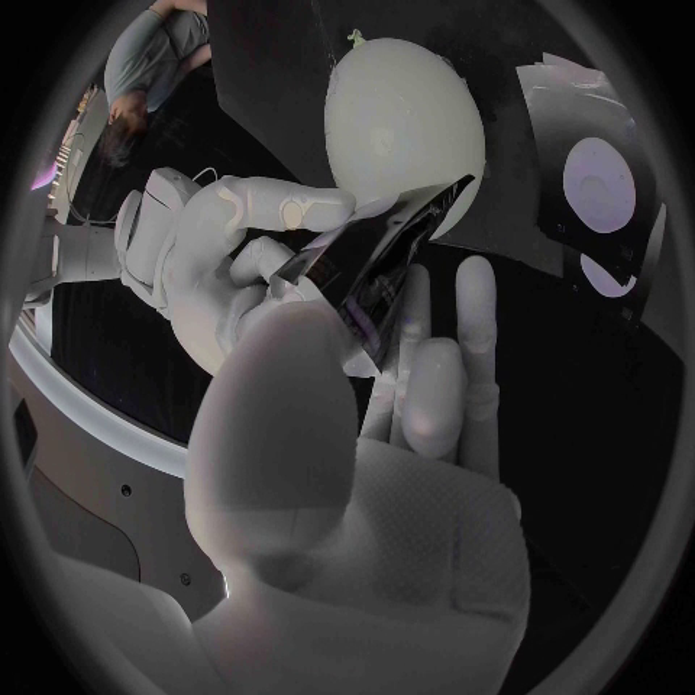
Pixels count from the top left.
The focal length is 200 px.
> Judging from the image, how far is pixel x=501, y=238 from pixel x=494, y=220, in mm?
29
> the camera and pixel x=180, y=436 less than 2000mm apart? Reply YES or NO.
YES
> Camera-to-pixel x=180, y=414 range, in mm?
1008
> In the actual world, pixel x=180, y=414 is how far from pixel x=200, y=377, in mm?
314
